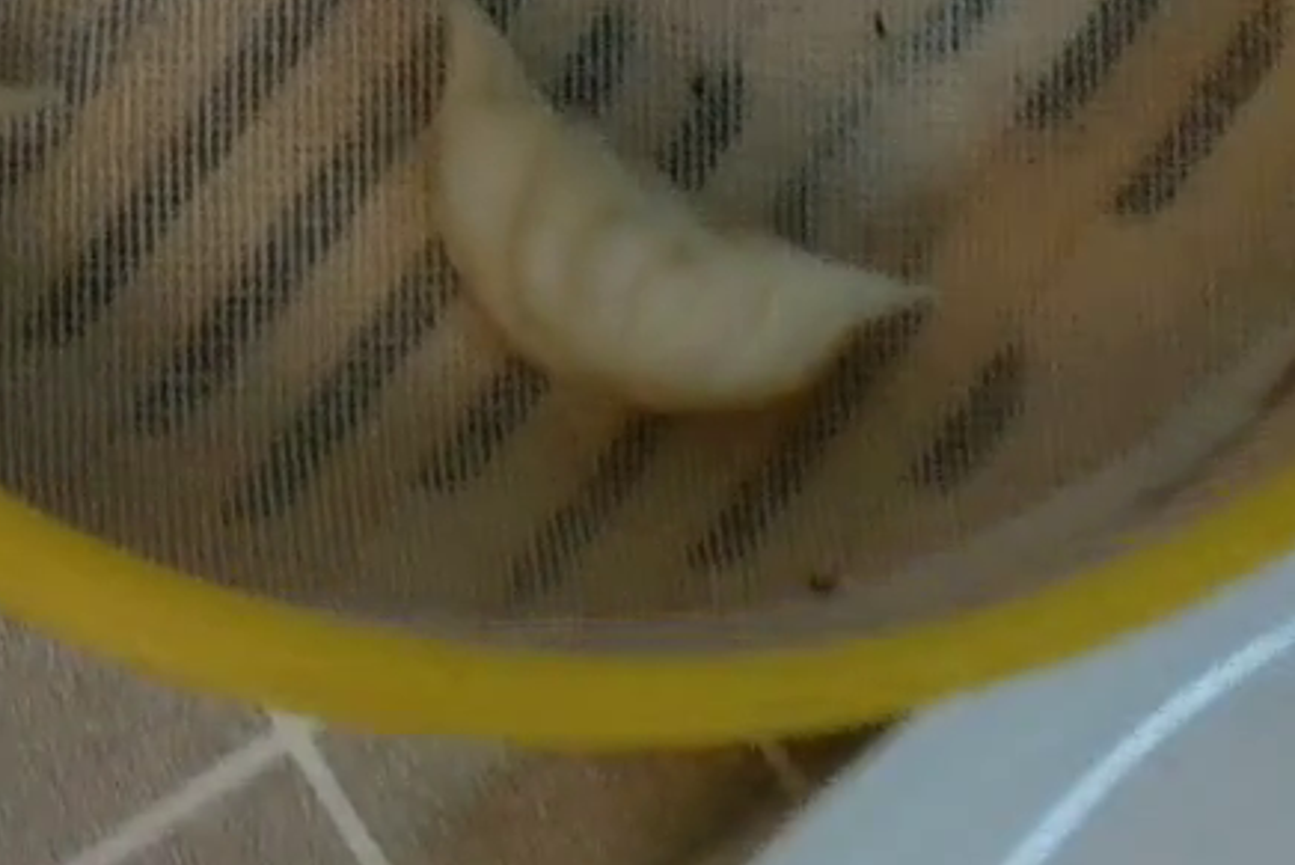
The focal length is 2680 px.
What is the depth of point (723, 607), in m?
0.276
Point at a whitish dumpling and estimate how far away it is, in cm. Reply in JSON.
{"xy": [684, 313], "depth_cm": 28.2}
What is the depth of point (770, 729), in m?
0.249
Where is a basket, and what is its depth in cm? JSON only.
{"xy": [129, 367], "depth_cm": 27.6}
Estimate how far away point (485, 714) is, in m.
0.244
